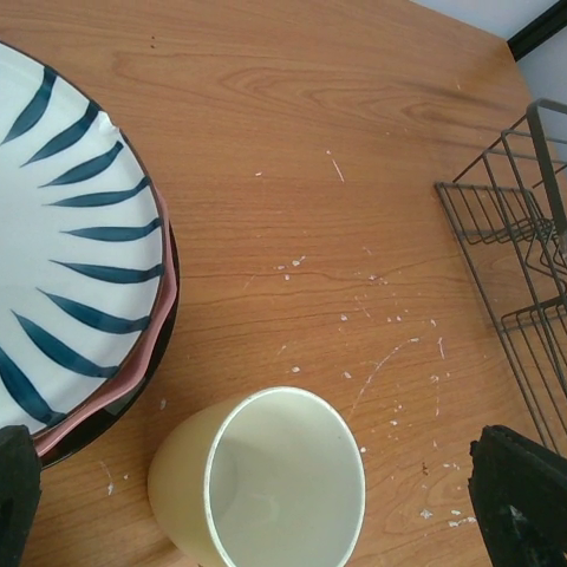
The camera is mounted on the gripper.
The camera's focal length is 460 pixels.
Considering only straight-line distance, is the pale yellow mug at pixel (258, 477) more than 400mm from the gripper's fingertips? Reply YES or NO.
NO
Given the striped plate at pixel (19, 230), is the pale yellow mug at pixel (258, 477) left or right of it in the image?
right
